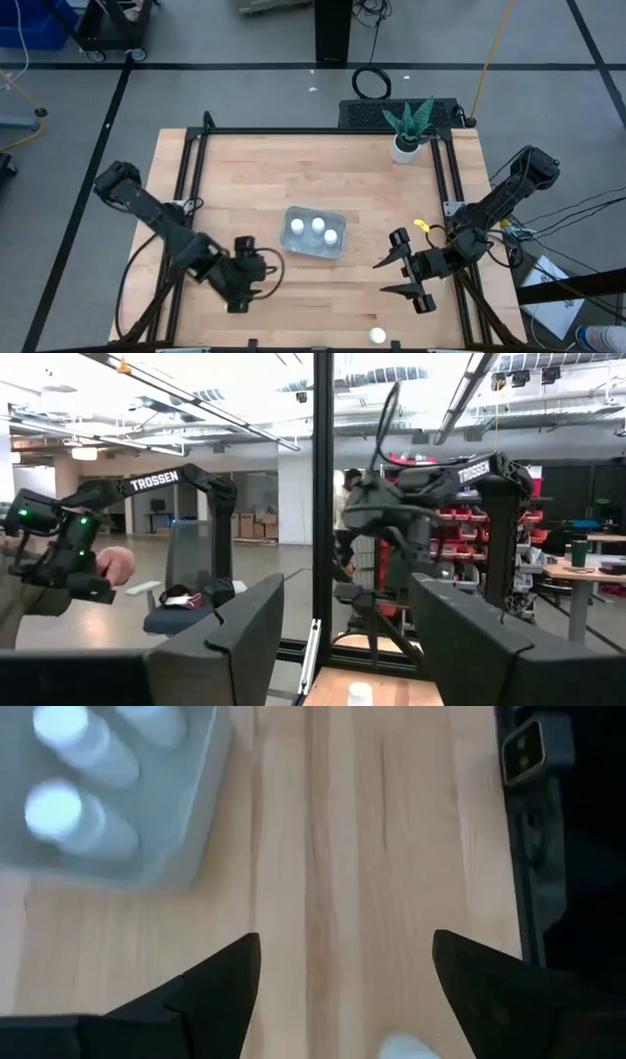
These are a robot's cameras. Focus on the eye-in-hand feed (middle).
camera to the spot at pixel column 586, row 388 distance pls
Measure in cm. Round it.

375

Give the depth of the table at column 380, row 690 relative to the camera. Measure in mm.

607

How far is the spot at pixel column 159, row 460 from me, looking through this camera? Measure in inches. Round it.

216

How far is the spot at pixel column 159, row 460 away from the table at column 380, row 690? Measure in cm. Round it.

585

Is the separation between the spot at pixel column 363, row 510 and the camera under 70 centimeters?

yes

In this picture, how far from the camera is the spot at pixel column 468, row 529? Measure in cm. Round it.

215

